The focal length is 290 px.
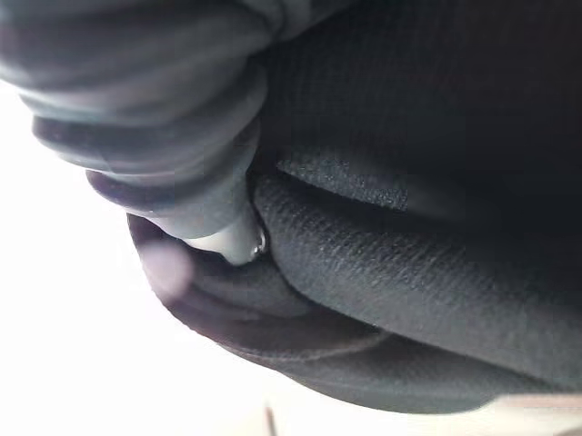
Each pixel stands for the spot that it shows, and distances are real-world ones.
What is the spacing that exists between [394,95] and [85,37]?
0.055 meters

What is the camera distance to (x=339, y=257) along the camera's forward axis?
0.065 metres

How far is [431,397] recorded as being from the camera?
0.084 metres

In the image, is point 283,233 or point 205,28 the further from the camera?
point 283,233

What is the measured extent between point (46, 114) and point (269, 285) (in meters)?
0.060

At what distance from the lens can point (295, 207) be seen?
6.7 centimetres

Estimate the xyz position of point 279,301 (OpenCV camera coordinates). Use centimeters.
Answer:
(0.0, 2.0, 8.4)

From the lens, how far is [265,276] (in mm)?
80

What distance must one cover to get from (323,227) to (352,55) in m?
0.036

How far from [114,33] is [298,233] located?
0.157ft

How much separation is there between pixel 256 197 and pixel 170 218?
0.021 m

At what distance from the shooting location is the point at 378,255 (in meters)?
0.062

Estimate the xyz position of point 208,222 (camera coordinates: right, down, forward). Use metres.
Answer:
(-0.017, -0.002, 0.067)

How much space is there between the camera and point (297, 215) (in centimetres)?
6.7

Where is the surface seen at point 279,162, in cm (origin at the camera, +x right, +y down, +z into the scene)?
(0.0, -1.7, 6.9)

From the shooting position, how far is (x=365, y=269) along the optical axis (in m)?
0.063

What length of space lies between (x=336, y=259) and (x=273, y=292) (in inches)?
0.98

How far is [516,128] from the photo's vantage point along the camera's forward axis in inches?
2.37

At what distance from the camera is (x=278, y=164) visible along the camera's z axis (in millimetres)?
70

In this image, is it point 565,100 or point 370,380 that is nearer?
point 565,100
